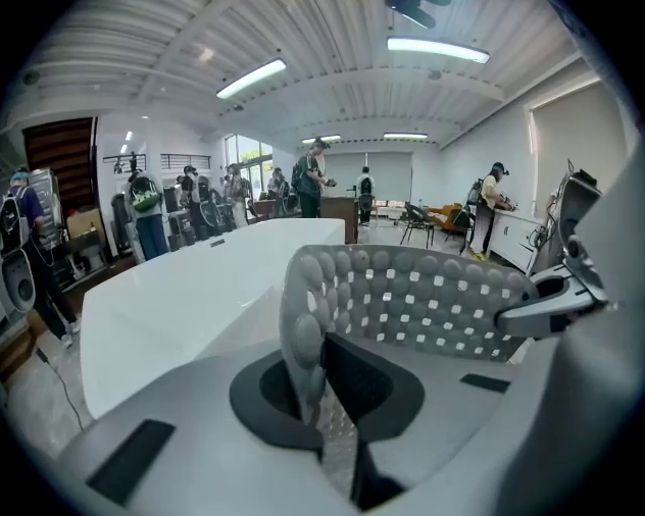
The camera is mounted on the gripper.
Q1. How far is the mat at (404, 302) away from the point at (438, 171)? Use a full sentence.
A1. The distance of the mat at (404, 302) from the point at (438, 171) is about 7.01 m.

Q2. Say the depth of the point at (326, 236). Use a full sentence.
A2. The point at (326, 236) lies at roughly 0.77 m from the camera.

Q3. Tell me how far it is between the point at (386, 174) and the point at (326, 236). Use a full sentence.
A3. The real-world distance between the point at (386, 174) and the point at (326, 236) is approximately 6.22 m.

